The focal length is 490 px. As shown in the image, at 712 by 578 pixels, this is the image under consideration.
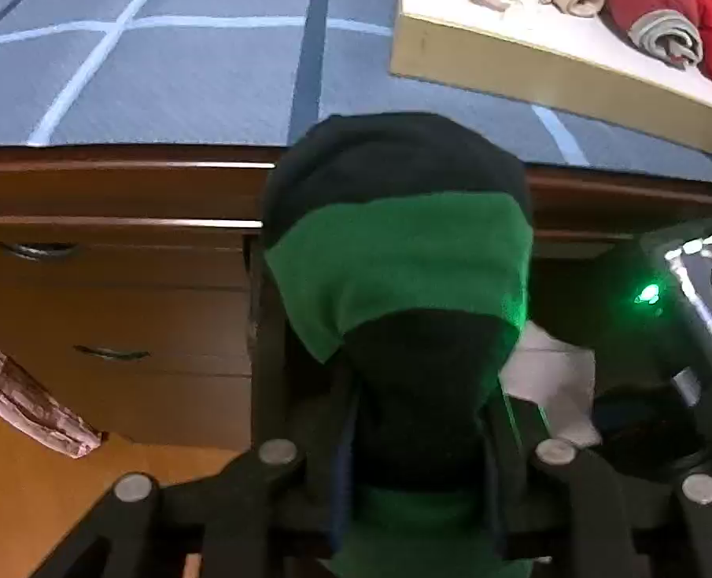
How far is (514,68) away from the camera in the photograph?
0.604 ft

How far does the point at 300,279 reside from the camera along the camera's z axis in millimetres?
122

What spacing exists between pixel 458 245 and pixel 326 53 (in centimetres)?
13.7

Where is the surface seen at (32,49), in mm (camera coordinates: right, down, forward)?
(-175, -117, 187)

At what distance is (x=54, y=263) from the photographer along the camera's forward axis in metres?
0.29

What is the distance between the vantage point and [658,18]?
22.2cm

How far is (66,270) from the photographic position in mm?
301

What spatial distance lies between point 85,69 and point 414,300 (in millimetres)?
189

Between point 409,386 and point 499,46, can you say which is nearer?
point 409,386

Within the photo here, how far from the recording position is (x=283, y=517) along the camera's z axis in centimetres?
7.3

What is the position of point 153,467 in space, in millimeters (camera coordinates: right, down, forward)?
(-386, 338, 805)

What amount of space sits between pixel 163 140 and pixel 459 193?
11.0 cm

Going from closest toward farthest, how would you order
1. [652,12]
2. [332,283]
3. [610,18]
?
[332,283] < [652,12] < [610,18]

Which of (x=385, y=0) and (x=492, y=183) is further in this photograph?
(x=385, y=0)

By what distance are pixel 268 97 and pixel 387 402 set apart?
0.13 meters

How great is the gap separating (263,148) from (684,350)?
16.0 cm

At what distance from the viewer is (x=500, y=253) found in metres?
0.11

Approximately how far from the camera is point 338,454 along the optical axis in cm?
8.3

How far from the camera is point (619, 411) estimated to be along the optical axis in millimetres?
154

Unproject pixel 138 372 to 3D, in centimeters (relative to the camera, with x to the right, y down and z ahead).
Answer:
(-23.1, 9.1, 46.8)

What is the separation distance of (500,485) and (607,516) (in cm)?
2.0

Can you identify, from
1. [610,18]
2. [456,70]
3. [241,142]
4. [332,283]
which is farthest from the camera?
[610,18]

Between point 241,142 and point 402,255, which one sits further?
point 241,142
